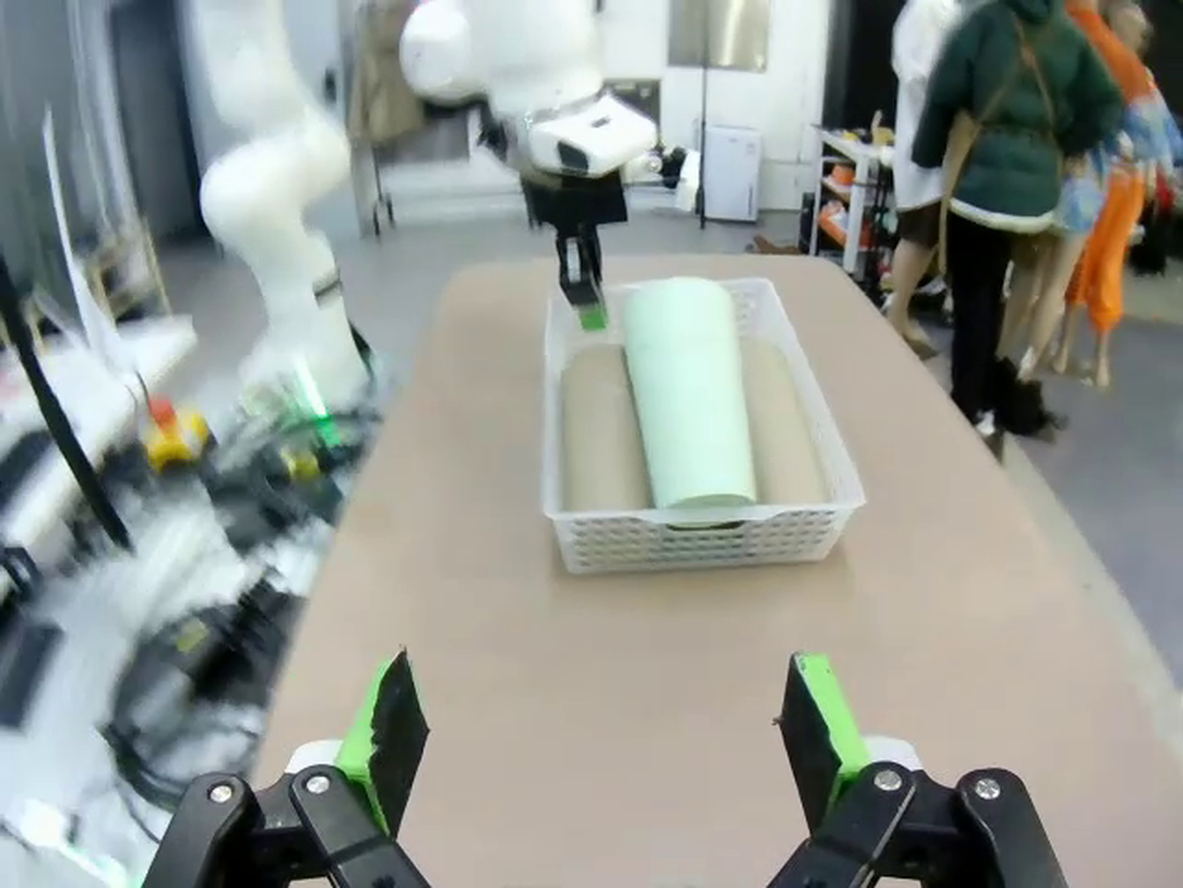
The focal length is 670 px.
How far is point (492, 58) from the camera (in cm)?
42.4
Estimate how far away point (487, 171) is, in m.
3.69
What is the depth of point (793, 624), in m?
0.43
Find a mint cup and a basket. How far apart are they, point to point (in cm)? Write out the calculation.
Mint cup: at (684, 389), depth ≈ 42.4 cm
Basket: at (692, 537), depth ≈ 43.9 cm
Offset in the image plane ≈ 9.6 cm
Depth offset = 43.9 - 42.4 = 1.5 cm
Straight-line distance = √(offset in the image plane² + depth offset²) = √(9.6² + 1.5²) = 9.7 cm
